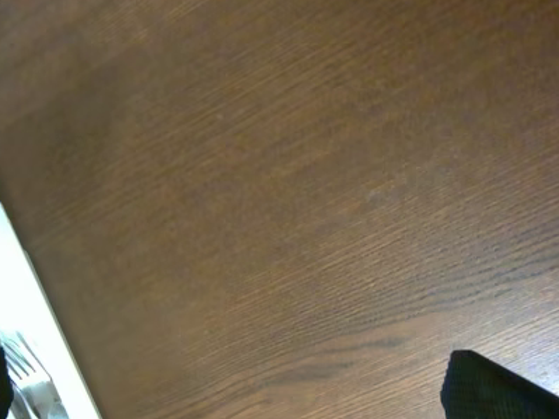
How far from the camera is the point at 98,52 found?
1.083 feet

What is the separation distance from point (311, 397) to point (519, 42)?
0.888ft

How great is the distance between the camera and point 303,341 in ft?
1.033

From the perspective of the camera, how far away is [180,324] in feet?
1.049

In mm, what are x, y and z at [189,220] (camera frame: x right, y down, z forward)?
(-65, 8, 322)

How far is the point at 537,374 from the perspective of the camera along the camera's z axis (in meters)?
0.307

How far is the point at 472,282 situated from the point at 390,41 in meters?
0.169

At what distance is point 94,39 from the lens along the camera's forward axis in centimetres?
33.1

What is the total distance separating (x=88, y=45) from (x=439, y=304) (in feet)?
1.023

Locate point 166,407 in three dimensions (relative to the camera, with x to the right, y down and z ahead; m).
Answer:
(-0.081, 0.142, 0.318)

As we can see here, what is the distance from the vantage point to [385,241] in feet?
1.031

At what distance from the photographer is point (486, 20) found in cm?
31.6

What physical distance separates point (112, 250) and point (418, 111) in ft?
0.771

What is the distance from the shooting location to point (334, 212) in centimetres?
31.7

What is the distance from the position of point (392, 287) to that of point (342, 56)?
6.32 inches

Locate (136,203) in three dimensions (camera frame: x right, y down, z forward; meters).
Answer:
(-0.105, -0.004, 0.325)

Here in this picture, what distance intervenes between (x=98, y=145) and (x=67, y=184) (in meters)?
0.038

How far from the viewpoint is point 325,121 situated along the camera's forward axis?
31.9 centimetres
